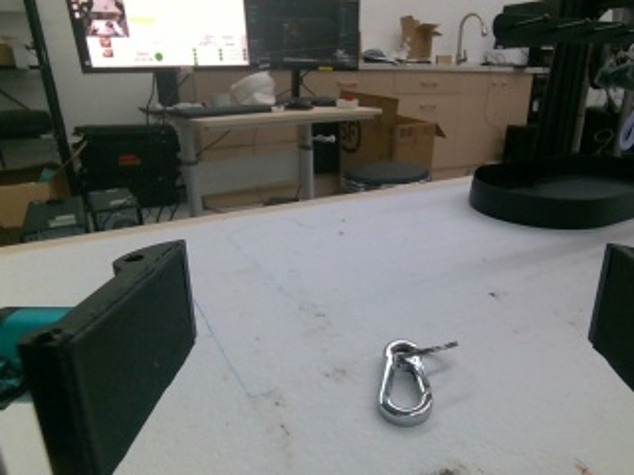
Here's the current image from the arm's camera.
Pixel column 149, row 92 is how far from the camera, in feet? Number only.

9.3

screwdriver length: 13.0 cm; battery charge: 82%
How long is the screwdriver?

13.0 cm

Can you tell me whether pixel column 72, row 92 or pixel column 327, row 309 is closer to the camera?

pixel column 327, row 309

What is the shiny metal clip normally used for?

clipping or fastening things together

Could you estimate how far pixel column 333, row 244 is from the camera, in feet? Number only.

1.2

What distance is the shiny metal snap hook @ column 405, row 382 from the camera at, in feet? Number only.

0.7

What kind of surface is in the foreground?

a scuffed white tabletop

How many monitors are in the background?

There are two monitors.

